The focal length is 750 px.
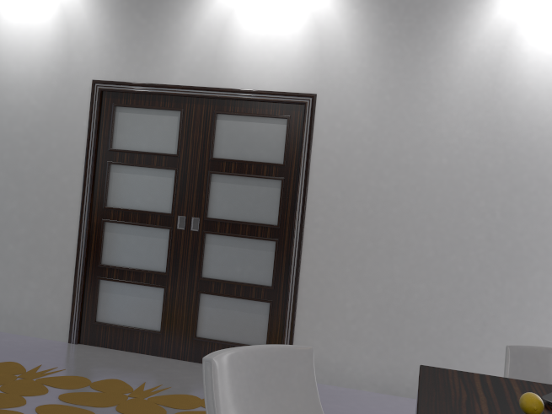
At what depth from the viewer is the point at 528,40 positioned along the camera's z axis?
508cm

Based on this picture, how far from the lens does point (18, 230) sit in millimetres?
5869

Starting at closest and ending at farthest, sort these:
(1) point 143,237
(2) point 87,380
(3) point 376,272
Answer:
1. (2) point 87,380
2. (3) point 376,272
3. (1) point 143,237

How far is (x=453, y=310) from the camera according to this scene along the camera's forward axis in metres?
5.22

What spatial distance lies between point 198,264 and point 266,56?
1.62 m

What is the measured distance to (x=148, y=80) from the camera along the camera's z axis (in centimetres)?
563

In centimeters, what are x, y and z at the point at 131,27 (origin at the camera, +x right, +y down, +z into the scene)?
(-111, -138, 565)

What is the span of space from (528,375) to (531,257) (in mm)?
1918

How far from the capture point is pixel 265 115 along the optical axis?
17.9 feet

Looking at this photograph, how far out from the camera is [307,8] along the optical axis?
212 inches

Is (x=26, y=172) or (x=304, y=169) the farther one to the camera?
(x=26, y=172)

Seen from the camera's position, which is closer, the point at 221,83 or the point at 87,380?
the point at 87,380

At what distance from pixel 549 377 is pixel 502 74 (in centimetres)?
244

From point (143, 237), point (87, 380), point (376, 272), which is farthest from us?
point (143, 237)

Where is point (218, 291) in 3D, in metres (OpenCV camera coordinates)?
(-0.43, 0.63, 5.57)

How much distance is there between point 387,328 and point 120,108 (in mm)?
2588

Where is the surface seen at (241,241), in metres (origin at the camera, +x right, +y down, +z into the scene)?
(-0.26, 0.26, 5.54)

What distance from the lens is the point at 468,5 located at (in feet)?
16.9

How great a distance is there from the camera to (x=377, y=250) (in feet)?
17.4

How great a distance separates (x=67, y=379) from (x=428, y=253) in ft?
8.42

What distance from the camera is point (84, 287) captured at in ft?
19.0

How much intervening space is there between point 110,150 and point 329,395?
2.44 meters

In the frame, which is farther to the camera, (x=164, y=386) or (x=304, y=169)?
(x=304, y=169)
